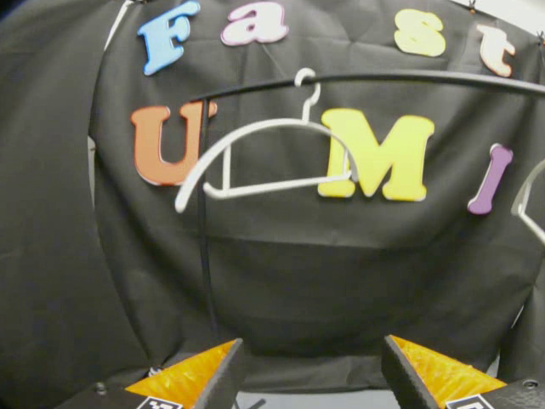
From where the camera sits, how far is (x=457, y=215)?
2.262 feet

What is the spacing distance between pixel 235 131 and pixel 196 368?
723 millimetres

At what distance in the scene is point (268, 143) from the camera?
2.432ft

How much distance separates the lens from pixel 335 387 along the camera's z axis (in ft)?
2.655

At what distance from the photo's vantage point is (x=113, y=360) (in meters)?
0.754

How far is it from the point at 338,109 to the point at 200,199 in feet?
1.506

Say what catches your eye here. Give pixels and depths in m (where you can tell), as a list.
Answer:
- curved black metal rail (455, 76): 0.201 m
- bare white plastic hanger (268, 158)

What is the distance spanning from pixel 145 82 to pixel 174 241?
60.3 cm

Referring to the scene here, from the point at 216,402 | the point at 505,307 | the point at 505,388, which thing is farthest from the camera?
the point at 505,307

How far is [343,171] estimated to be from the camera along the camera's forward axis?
72.3 cm

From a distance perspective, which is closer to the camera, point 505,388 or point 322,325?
point 505,388

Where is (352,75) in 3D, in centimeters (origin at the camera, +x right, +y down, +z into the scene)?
(9.1, -18.5, 28.9)

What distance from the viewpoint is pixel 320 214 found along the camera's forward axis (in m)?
0.760

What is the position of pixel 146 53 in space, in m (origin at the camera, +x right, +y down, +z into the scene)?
(-0.455, -0.587, 0.708)

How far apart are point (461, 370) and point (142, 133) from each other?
915mm

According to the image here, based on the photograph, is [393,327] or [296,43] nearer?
[296,43]

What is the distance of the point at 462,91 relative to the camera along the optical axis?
23.39 inches

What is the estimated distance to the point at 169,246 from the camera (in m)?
0.839
